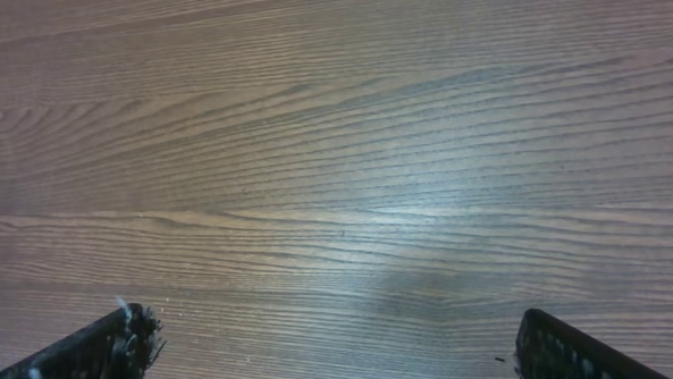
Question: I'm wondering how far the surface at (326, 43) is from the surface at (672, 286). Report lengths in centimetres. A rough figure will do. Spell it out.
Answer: thirty-four centimetres

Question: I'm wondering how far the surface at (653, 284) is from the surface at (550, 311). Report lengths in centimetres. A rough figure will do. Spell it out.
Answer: seven centimetres

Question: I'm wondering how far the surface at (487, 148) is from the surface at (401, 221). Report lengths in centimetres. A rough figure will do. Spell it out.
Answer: nine centimetres

